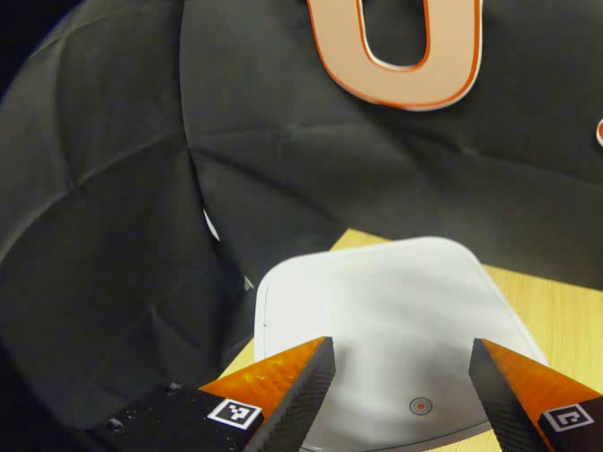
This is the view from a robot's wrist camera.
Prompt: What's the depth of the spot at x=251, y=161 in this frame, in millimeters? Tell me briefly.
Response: The estimated depth of the spot at x=251, y=161 from the camera is 636 millimeters.

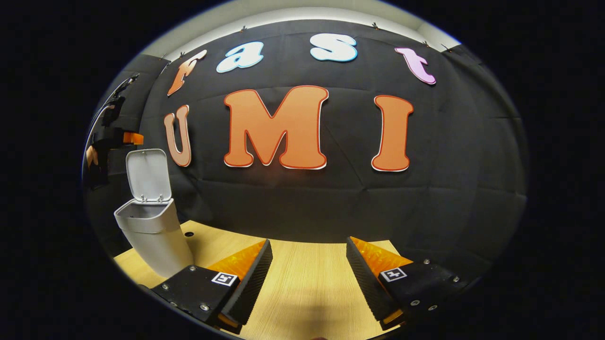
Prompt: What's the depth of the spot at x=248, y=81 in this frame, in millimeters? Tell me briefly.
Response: The estimated depth of the spot at x=248, y=81 from the camera is 436 millimeters.

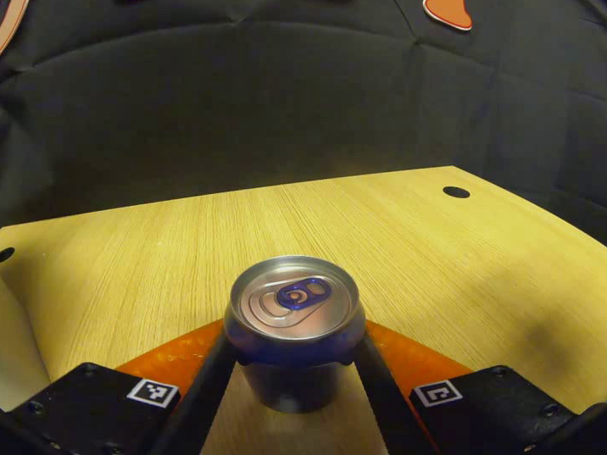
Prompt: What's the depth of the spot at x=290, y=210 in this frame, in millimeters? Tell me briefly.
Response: The estimated depth of the spot at x=290, y=210 from the camera is 407 millimeters.

